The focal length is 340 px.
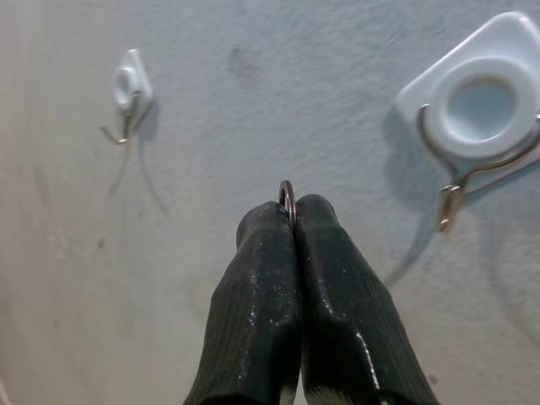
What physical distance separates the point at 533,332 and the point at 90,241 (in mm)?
364

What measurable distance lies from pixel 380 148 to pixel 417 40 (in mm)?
38

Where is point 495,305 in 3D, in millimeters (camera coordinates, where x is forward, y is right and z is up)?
(113, 77, -37)

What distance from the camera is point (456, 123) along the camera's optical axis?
0.105 metres

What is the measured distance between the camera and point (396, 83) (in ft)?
0.391

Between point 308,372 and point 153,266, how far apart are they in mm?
222

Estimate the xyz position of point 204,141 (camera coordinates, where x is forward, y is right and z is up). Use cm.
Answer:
(19.7, -3.8, 3.3)

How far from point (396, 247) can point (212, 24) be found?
142mm

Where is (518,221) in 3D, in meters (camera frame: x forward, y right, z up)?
(0.104, 0.078, -0.007)

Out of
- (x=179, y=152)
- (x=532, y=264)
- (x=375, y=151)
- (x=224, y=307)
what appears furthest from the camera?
(x=179, y=152)

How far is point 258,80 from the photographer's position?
0.529ft

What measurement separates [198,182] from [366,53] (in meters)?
0.124

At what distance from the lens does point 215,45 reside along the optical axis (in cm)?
17.6

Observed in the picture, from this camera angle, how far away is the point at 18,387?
0.920 meters

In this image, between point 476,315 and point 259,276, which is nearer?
point 259,276

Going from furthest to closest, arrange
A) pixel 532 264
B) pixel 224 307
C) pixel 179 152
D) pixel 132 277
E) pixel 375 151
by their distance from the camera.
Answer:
pixel 132 277 > pixel 179 152 > pixel 375 151 > pixel 532 264 > pixel 224 307

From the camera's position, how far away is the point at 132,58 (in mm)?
222

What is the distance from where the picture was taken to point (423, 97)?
111mm

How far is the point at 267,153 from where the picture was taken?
0.548ft

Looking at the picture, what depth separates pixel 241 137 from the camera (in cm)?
17.7

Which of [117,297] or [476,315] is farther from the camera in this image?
[117,297]

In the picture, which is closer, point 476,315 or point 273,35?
point 476,315

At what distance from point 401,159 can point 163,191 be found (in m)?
0.167
